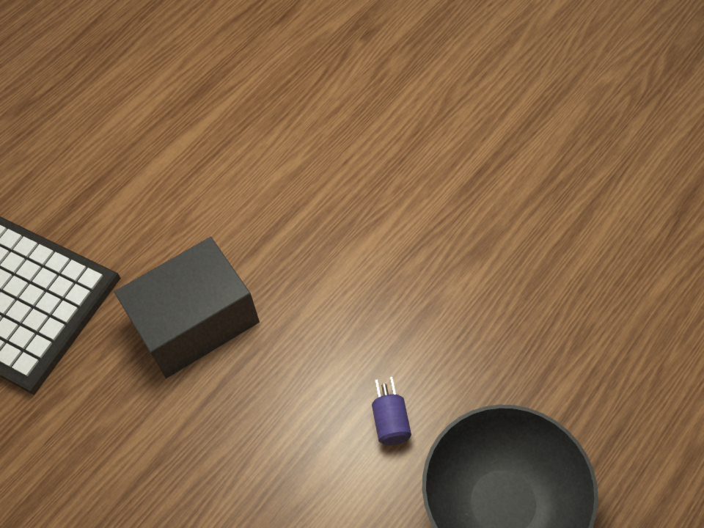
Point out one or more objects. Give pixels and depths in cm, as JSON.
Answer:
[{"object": "box", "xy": [188, 306], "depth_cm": 73.7}]

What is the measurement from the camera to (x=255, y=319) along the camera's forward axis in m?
0.781

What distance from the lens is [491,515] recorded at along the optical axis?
69.2 centimetres

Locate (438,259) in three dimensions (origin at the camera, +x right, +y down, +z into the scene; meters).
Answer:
(0.081, -0.004, 0.814)

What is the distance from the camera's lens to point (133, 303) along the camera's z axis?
74.1 centimetres

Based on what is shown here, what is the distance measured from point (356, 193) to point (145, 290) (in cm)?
23.0

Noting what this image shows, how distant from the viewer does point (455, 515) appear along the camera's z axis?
0.688 m

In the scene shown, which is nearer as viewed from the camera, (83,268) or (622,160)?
(83,268)

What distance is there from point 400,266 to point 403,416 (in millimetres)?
156

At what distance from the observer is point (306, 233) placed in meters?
0.835

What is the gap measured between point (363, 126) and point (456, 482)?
377 mm

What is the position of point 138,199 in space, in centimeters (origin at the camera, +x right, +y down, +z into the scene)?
(-21.0, -6.4, 86.4)

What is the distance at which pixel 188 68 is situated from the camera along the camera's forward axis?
3.105 feet

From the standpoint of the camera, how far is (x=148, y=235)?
0.843 metres

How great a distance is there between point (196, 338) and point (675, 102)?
0.535 meters

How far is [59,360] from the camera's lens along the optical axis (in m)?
0.777

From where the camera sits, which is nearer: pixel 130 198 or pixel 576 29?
pixel 130 198

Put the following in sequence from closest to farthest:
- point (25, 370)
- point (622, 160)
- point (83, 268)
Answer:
point (25, 370), point (83, 268), point (622, 160)
